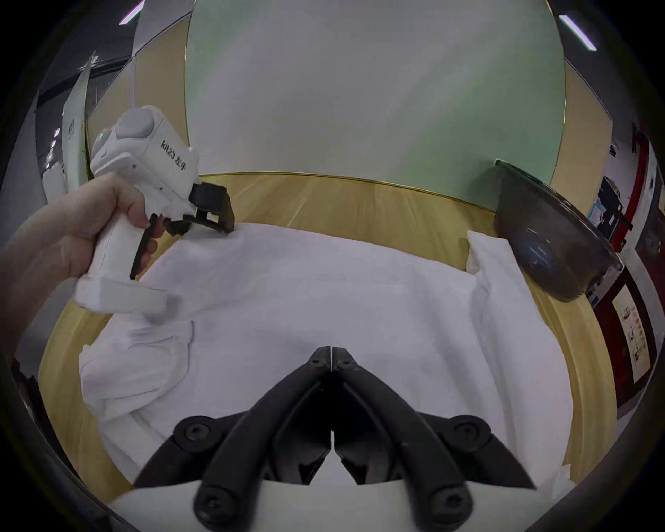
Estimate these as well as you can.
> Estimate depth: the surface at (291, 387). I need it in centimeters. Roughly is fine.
The surface at (291, 387) sits about 7 cm away.
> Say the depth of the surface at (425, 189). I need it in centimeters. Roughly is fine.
Around 45 cm.
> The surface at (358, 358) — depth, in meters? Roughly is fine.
About 0.16 m.
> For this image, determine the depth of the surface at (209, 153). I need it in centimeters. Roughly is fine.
The camera is 48 cm from the surface at (209, 153).
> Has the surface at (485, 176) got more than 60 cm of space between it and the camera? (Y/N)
N
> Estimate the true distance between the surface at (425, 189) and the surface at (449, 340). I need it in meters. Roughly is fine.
My estimate is 0.41 m.
